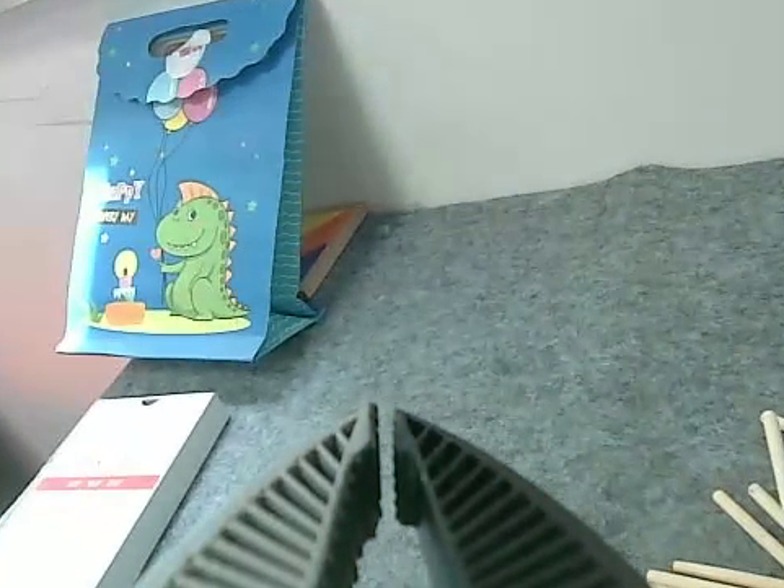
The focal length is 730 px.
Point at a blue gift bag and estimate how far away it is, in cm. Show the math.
Pixel: (184, 264)
Opposite edges: (173, 11), (188, 357)
Size in pixels = sqrt((188 - 173)^2 + (357 - 11)^2) = 346 px
Physical size: about 26.0 cm
Distance from the camera = focal length * physical size / size in pixels = 730 * 26.0 / 346 = 54.9 cm
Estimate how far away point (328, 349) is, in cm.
49.5
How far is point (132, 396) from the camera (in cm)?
53.2
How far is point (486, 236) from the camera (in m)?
0.536
